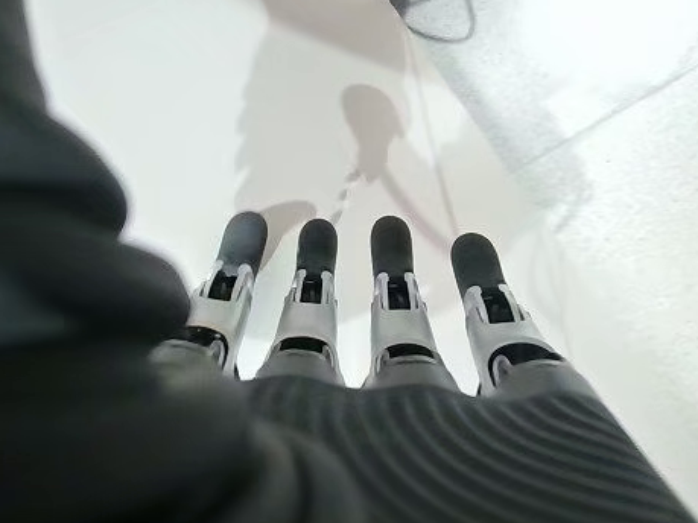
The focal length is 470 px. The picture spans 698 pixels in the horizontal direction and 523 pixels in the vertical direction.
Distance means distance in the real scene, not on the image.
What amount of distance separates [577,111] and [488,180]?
0.18m

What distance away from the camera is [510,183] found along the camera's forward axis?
1.696 ft

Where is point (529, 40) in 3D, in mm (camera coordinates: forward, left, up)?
(525, -202, 249)

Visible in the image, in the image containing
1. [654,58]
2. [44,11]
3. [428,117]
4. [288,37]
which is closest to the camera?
[44,11]

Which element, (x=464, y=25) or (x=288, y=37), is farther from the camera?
(x=464, y=25)

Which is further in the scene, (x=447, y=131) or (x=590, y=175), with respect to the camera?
(x=590, y=175)

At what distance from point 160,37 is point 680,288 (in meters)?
0.65

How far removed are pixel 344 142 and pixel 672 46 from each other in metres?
0.45

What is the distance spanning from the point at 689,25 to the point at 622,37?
0.06 meters

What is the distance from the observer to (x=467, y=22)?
1.745 ft

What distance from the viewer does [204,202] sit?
14.0 centimetres

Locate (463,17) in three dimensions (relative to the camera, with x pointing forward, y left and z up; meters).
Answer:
(0.530, -0.131, 0.281)

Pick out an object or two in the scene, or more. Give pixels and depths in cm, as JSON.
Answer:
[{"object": "pale floor", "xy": [691, 175], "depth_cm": 54.8}]

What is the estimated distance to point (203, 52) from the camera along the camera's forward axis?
0.565 feet

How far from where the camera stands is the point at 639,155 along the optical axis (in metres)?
0.55

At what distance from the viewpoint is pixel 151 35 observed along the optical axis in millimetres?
152

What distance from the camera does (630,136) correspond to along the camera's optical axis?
1.788ft

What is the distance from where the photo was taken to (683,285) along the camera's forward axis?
23.71 inches
